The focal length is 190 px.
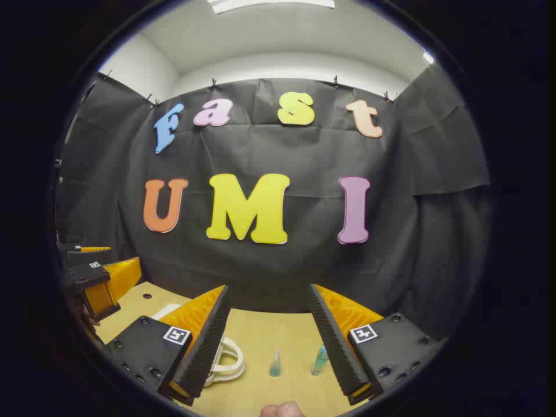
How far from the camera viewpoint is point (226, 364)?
37.3 centimetres

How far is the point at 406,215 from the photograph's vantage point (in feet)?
2.531

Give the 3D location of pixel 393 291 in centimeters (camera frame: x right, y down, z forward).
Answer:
(59.6, 45.2, 74.4)

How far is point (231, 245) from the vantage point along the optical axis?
2.629 feet

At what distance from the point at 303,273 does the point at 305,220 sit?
10.28 inches

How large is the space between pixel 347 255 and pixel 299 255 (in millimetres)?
211

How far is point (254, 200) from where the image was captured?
0.806 meters

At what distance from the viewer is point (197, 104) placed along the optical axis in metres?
0.860

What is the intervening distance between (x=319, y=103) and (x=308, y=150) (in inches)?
13.28

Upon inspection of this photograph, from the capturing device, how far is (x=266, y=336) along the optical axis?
0.574 meters

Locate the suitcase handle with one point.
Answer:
[230, 357]

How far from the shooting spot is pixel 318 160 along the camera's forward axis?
0.807m

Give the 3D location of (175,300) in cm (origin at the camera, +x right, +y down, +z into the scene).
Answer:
(-49.5, 49.9, 72.2)

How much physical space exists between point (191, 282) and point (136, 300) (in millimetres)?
324

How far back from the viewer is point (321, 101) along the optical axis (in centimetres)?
83.3

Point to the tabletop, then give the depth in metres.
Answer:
[269,330], 0.615 metres
